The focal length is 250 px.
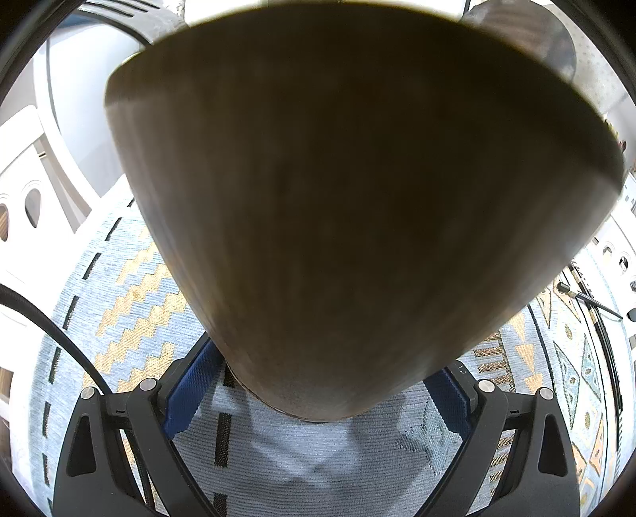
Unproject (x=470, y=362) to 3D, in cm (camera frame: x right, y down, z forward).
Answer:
(9.4, 5.8, 11.6)

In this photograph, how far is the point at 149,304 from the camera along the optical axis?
120mm

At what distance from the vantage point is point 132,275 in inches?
5.13

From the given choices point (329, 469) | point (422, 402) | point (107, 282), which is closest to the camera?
point (329, 469)

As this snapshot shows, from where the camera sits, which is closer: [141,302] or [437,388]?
[437,388]

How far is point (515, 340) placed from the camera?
0.126m

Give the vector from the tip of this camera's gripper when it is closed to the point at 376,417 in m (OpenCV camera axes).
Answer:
(0.029, 0.037, -0.034)

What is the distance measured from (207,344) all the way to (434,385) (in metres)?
0.097

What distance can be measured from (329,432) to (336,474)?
2.2 cm

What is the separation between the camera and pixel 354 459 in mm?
83

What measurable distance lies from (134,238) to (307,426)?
173 millimetres

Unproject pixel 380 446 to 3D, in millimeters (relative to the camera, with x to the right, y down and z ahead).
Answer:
(30, 84, 87)

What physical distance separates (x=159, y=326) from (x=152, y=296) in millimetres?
22

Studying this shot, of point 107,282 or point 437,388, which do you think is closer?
point 437,388

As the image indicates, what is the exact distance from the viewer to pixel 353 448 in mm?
86

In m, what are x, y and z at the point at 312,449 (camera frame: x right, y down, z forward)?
(-0.001, 0.081, 0.085)

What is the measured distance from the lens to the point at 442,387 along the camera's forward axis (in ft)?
0.261

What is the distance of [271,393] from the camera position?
0.079 metres

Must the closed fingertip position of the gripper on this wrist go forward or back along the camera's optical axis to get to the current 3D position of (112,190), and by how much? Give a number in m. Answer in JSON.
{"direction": "forward", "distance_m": 0.060}

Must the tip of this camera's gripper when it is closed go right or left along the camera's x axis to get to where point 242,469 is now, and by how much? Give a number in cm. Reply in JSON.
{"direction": "left", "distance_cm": 3.1}

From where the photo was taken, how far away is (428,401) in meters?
0.102

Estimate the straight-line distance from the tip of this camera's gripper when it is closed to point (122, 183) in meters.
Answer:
0.256

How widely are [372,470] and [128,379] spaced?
12.8 cm

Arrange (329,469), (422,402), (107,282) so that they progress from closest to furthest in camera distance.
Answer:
(329,469), (422,402), (107,282)

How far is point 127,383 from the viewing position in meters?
0.087

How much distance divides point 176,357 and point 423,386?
129 mm
